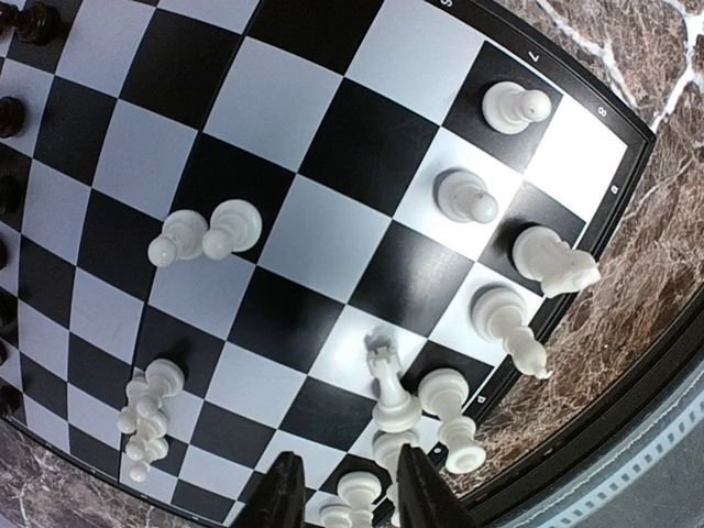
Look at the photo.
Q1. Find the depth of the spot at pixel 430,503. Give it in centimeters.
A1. 6.4 cm

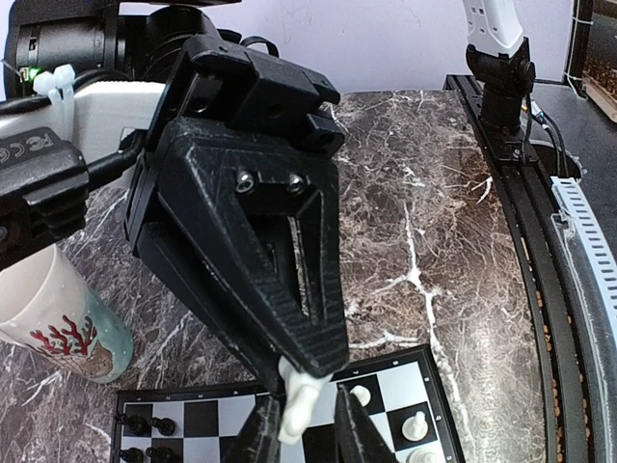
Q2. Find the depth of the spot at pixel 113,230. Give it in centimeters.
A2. 44.9 cm

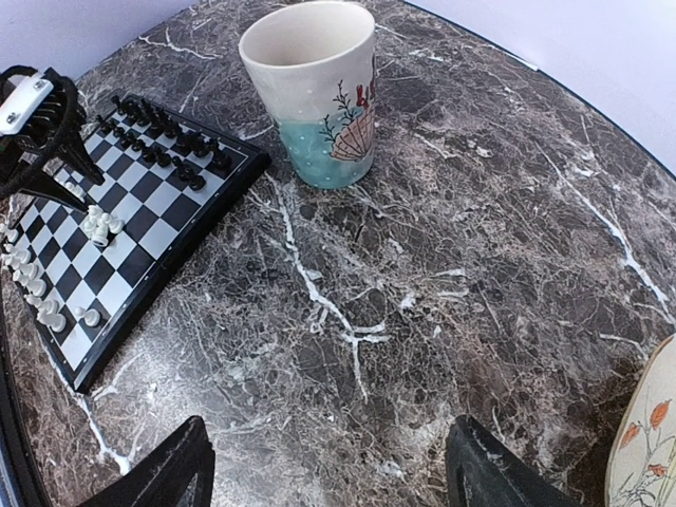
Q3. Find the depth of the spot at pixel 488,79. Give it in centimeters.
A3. 35.6 cm

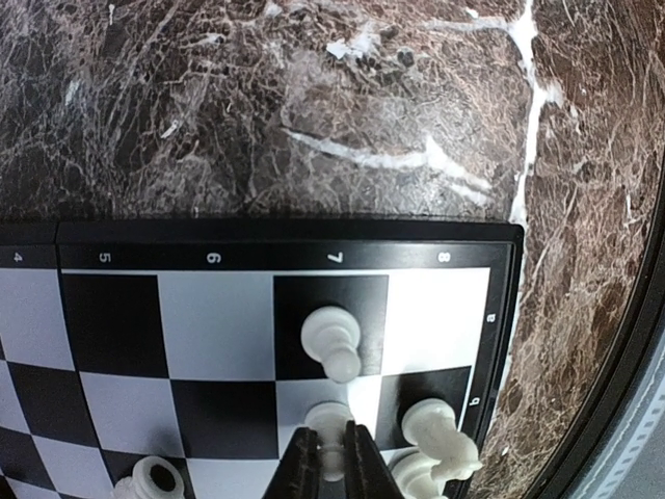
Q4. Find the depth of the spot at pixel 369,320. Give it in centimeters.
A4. 9.9 cm

